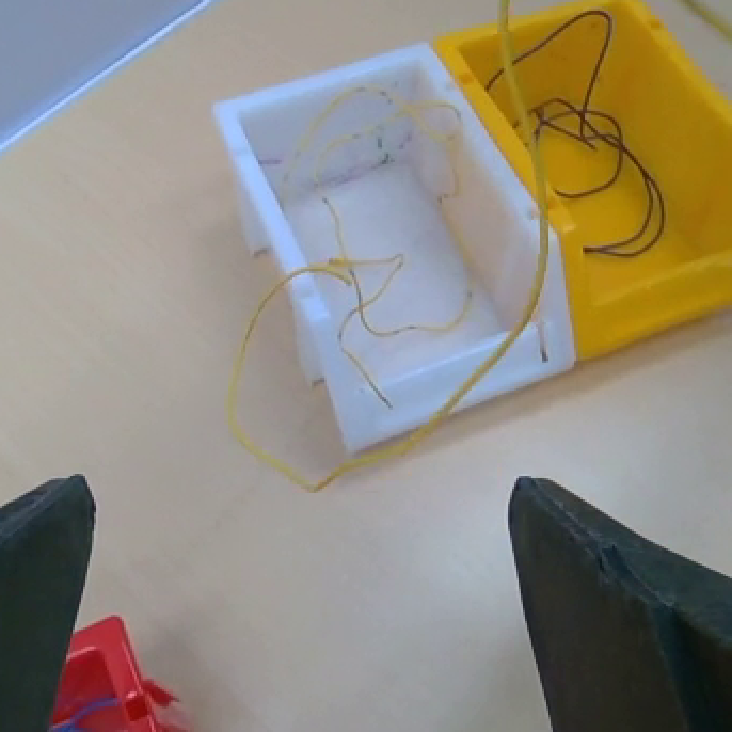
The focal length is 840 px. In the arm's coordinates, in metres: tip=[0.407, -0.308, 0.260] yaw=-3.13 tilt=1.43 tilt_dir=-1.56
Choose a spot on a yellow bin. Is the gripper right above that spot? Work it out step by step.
Yellow bin: pixel (713, 257)
Spot straight below the gripper: (341, 727)
Error right in the picture ≈ 0.187 m
Error up in the picture ≈ 0.206 m
Picture right, in the arm's axes = (cos(yaw), sin(yaw)) = (cos(-3.13), sin(-3.13)) = (-1.000, -0.012)
Picture up, in the arm's axes = (-sin(yaw), cos(yaw)) = (0.012, -1.000)
Move = error right × picture right + error up × picture up = 0.187 × (-1.000, -0.012) + 0.206 × (0.012, -1.000) = (-0.185, -0.208) m
Target = tip + move = (0.407, -0.308) + (-0.185, -0.208) = (0.222, -0.516) m
Length of the move = √((-0.185)² + (-0.208)²) = 0.278 m
Lined up (within 0.02 m)? 0.278 ≥ 0.02, so no
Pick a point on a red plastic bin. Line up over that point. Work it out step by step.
Red plastic bin: pixel (144, 722)
Spot straight below the gripper: (341, 727)
Error right in the picture ≈ -0.064 m
Error up in the picture ≈ -0.011 m
Picture right, in the arm's axes = (cos(yaw), sin(yaw)) = (cos(-3.13), sin(-3.13)) = (-1.000, -0.012)
Picture up, in the arm's axes = (-sin(yaw), cos(yaw)) = (0.012, -1.000)
Move = error right × picture right + error up × picture up = -0.064 × (-1.000, -0.012) + (-0.011) × (0.012, -1.000) = (0.064, 0.012) m
Target = tip + move = (0.407, -0.308) + (0.064, 0.012) = (0.471, -0.296) m
Length of the move = √(0.064² + 0.012²) = 0.065 m
Lined up before the move (within 0.02 m)? 0.065 ≥ 0.02, so no
